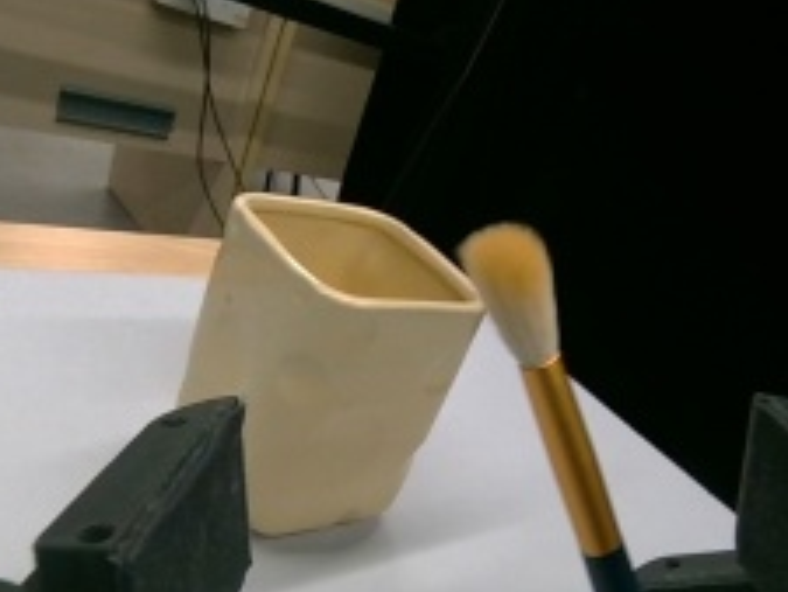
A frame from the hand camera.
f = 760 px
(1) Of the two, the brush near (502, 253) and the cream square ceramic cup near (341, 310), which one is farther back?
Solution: cream square ceramic cup
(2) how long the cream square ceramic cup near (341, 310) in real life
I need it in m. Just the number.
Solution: 0.136
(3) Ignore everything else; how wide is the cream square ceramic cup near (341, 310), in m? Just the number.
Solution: 0.097
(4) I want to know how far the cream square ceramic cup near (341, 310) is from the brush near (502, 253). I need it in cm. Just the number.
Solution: 13.5
